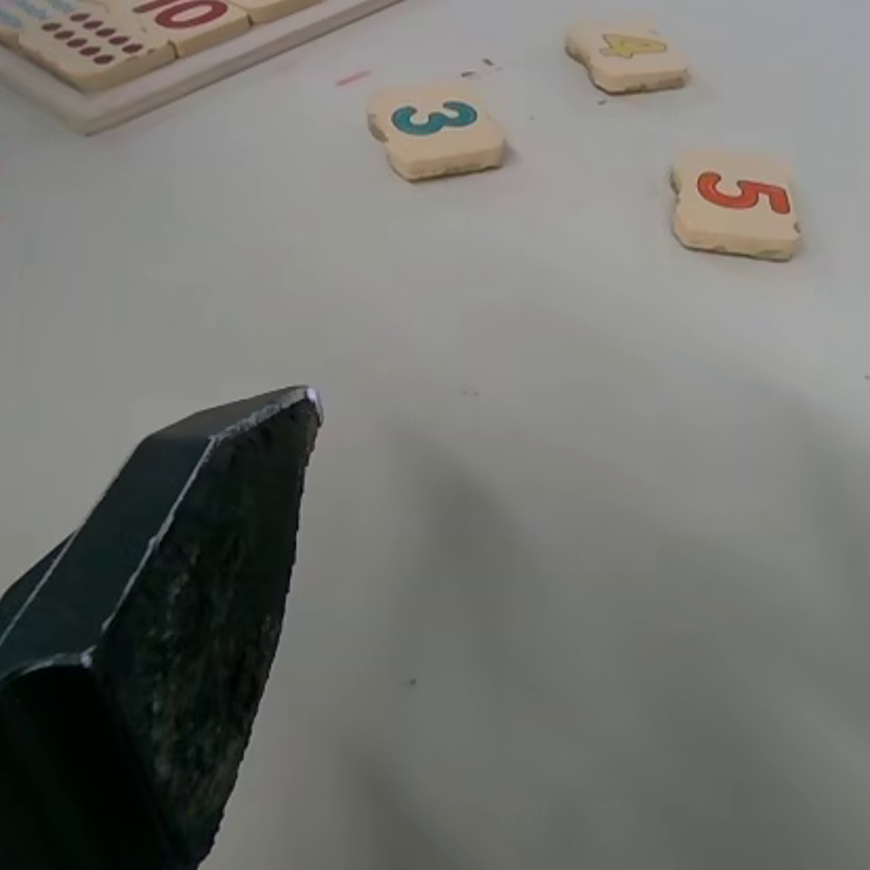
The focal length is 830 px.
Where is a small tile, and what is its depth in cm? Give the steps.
Position in the image: (436, 133)
Edge pixels: (379, 138), (493, 121)
Size in the image = √((493 − 379)² + (138 − 121)²) = 115 px
Real size ≈ 2.9 cm
Depth = focal length × real size / size in the image = 830 × 2.9 / 115 = 20.9 cm
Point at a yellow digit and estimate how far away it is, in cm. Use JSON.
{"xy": [618, 45], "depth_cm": 24.0}
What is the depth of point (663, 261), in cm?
17.9
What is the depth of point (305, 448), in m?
0.099
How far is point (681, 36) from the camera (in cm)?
25.3
